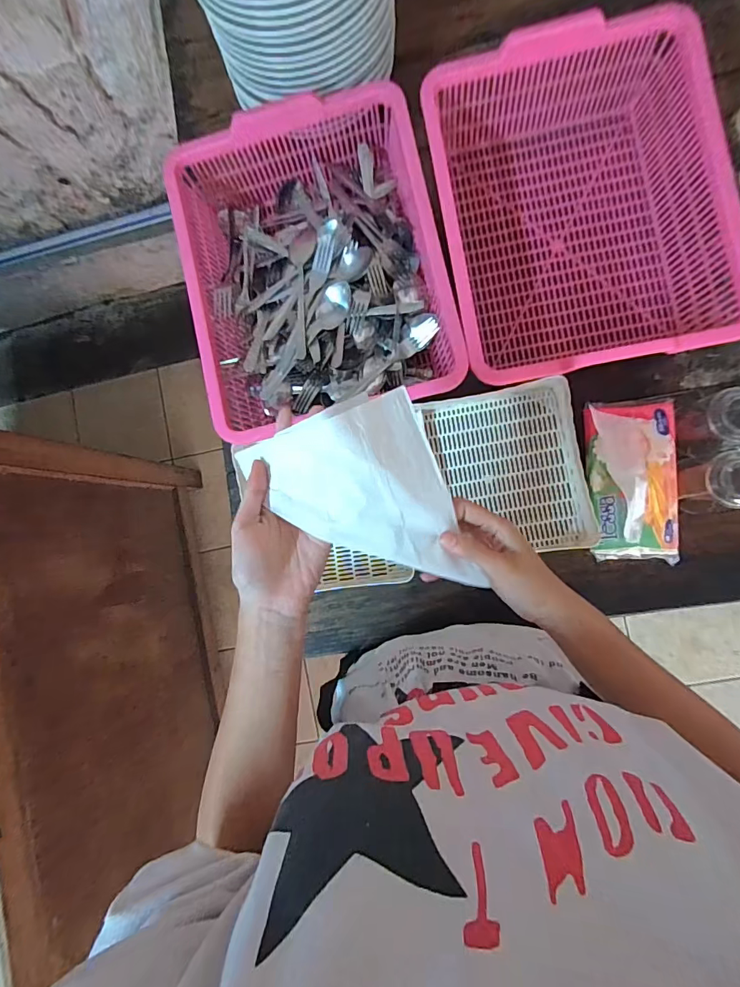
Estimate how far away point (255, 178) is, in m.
0.55
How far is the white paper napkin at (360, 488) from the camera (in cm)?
34.1
